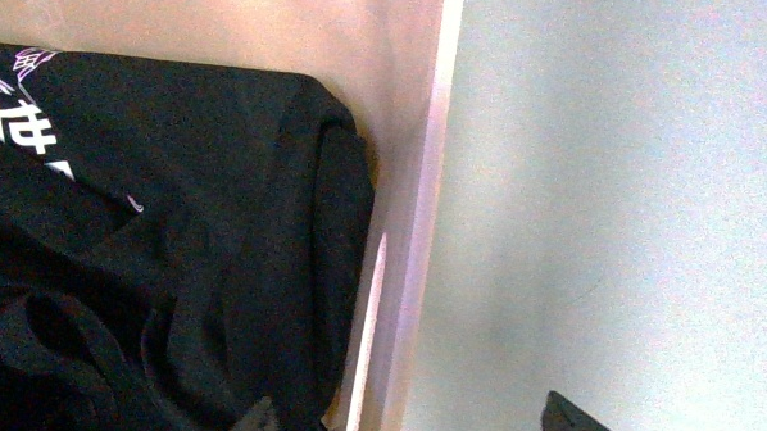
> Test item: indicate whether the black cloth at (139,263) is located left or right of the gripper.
Left.
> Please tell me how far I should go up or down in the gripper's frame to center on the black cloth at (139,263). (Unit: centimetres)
3.6 cm down.
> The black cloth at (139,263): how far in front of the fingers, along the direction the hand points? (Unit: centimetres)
13.4 cm.
